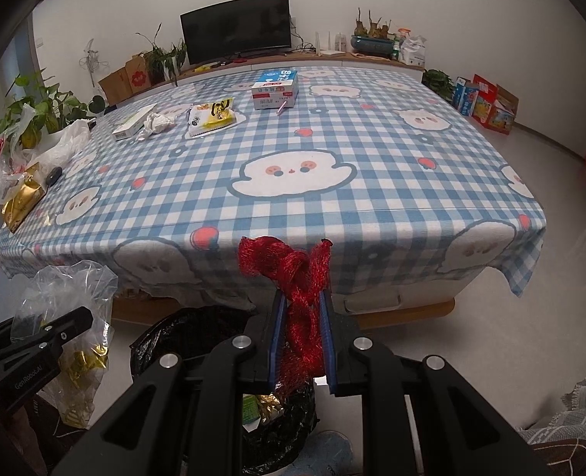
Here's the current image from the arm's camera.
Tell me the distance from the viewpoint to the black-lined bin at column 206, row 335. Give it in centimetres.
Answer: 39.1 centimetres
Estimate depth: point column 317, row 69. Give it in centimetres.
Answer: 51.6 centimetres
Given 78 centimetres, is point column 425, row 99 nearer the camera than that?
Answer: yep
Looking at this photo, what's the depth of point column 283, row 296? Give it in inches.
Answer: 4.4 inches
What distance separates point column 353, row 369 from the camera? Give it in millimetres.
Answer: 67 millimetres
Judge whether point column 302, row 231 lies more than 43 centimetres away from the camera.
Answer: nope
